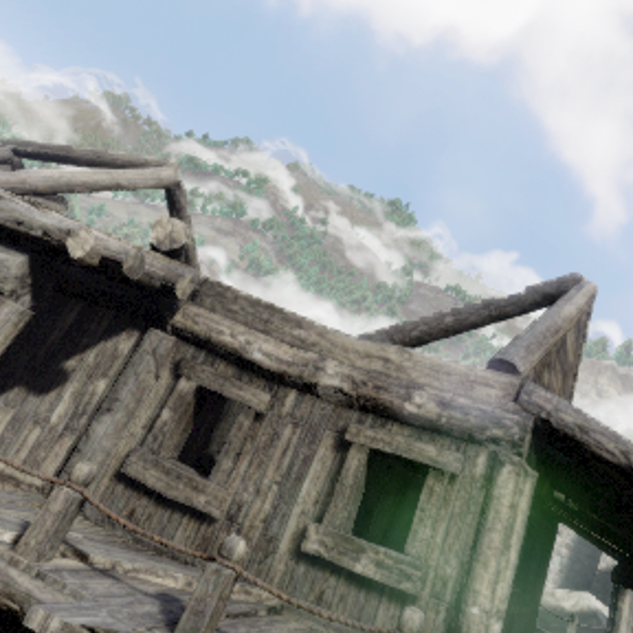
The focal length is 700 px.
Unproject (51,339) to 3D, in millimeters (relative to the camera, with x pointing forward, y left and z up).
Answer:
(9872, 3190, -280)

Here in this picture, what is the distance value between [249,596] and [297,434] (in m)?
1.80

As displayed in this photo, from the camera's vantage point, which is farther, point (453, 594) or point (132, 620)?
point (453, 594)

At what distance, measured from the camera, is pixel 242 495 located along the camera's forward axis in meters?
8.19

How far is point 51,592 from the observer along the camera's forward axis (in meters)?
5.85

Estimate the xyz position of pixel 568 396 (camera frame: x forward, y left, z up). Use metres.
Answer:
(13.06, -4.94, -1.59)

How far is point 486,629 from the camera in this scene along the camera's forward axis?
21.8 feet

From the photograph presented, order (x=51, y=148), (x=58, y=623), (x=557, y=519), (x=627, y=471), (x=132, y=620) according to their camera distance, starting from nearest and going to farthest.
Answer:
(x=58, y=623)
(x=132, y=620)
(x=627, y=471)
(x=557, y=519)
(x=51, y=148)

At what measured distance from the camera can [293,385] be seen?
27.9ft

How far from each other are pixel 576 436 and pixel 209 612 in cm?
393

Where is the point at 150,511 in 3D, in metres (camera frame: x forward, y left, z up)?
(8.49, 1.72, -2.16)

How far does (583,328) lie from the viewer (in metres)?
12.2

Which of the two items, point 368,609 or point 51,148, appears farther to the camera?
point 51,148

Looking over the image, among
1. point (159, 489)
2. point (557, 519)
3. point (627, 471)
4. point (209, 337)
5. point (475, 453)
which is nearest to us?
point (627, 471)

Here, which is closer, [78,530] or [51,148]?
[78,530]

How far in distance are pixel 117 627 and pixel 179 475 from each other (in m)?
3.20

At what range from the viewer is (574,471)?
8210mm

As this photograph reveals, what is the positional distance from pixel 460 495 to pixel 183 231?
464cm

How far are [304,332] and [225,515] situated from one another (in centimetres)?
221

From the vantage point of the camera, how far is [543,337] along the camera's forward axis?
8.71 metres

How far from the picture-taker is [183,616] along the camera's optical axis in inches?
216

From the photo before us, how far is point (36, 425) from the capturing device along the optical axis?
940cm

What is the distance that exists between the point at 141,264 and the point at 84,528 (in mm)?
2799
